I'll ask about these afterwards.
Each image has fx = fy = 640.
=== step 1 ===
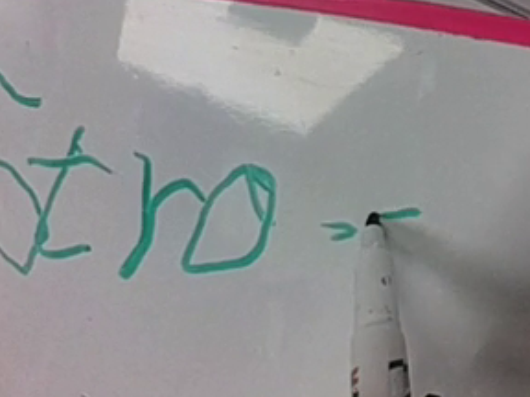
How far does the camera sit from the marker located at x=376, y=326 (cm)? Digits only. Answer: 10.7
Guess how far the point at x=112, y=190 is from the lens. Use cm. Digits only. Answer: 15.6
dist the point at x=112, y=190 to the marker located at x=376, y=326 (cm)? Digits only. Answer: 7.8
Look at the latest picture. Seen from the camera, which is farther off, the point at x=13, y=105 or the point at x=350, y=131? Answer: point at x=13, y=105
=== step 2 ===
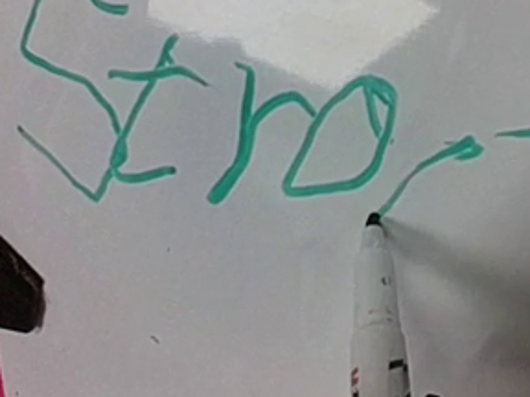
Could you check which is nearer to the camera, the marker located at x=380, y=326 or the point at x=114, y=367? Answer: marker located at x=380, y=326
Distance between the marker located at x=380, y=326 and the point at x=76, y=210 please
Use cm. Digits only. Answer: 9.2
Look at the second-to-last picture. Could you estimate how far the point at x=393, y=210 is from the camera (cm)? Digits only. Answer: 13.5
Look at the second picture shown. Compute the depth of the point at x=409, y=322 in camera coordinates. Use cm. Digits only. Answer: 14.0
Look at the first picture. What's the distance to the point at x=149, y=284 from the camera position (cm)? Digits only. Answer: 16.0
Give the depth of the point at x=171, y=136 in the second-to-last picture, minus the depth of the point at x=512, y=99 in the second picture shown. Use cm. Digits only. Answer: 2.9
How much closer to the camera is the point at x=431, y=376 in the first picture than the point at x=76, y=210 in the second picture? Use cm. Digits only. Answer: 2.2
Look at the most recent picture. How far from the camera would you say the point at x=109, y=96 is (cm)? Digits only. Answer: 15.0
